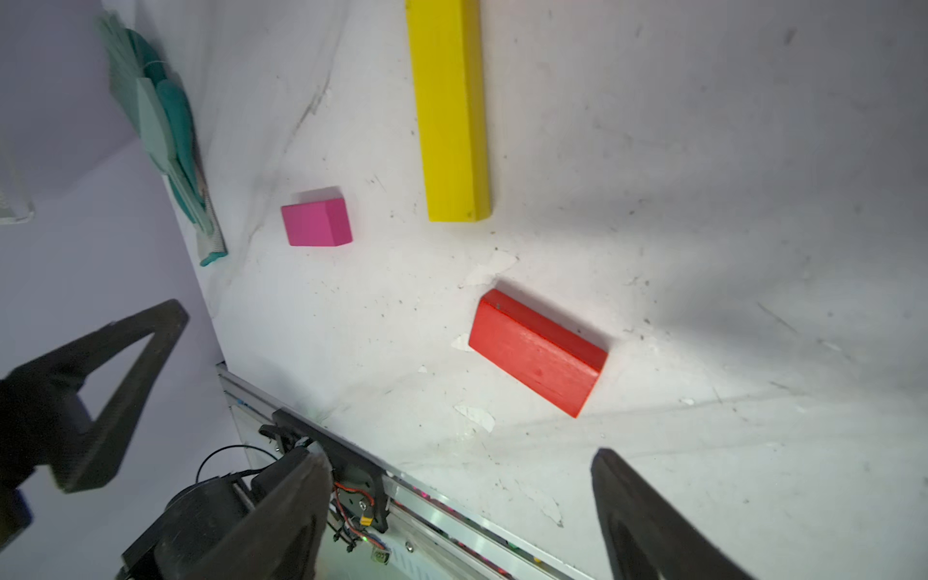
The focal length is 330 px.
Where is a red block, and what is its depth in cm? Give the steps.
Location: (556, 363)
Edge pixels: (474, 318), (593, 386)
Apparent span = √((593 − 474)² + (386 − 318)²) = 137 px
Real span ≈ 5.9 cm
Distance = focal length × real span ÷ apparent span = 330 × 5.9 ÷ 137 = 14.2 cm
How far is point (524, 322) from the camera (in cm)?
14.9
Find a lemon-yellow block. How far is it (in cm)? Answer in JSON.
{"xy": [446, 53], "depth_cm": 13.2}
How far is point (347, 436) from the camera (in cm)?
31.7
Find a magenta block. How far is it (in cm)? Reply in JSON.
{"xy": [314, 222], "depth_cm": 22.1}
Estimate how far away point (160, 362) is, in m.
0.157
